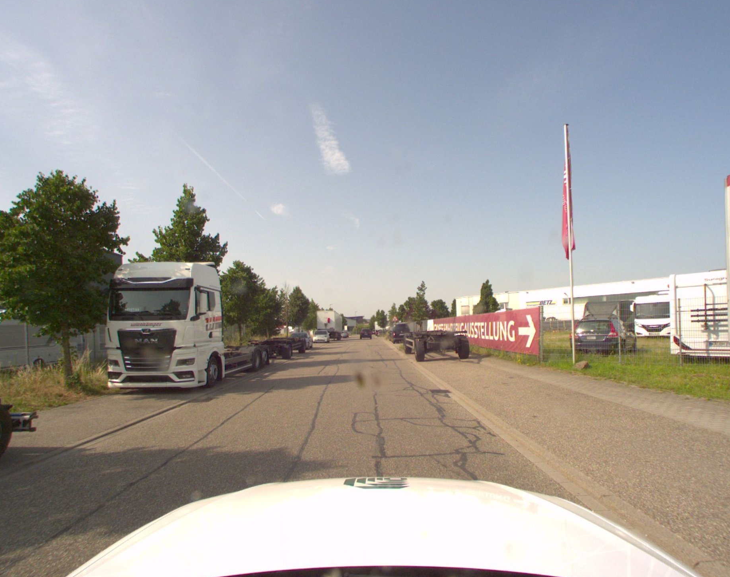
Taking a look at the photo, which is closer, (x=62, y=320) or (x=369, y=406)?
(x=369, y=406)

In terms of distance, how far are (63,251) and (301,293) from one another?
116 feet

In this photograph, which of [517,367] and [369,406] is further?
[517,367]

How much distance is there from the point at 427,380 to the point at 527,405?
446cm

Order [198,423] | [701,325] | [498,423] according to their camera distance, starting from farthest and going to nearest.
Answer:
[701,325] > [198,423] > [498,423]

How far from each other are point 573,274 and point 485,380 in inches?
195

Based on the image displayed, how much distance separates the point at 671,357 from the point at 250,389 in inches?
522

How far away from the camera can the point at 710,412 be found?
5.67m

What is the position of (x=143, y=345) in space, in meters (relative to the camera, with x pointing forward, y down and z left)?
(10.22, 1.53, 5.87)

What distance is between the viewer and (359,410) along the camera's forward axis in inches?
289

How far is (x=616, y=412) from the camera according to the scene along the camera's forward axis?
237 inches

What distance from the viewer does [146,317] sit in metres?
10.3

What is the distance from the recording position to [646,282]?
62270 millimetres

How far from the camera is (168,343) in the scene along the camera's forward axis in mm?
10247

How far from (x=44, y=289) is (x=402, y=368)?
37.0 feet

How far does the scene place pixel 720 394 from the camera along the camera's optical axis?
21.5ft

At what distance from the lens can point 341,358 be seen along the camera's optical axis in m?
20.9

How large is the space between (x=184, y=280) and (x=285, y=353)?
39.0ft

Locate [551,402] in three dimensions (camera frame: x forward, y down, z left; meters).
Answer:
(7.06, 2.13, -3.52)

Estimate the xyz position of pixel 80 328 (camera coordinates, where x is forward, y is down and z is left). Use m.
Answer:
(10.40, 1.09, 7.62)

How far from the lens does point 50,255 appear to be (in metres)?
10.0

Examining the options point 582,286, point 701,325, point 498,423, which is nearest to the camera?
point 498,423

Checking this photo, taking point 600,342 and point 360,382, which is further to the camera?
point 600,342
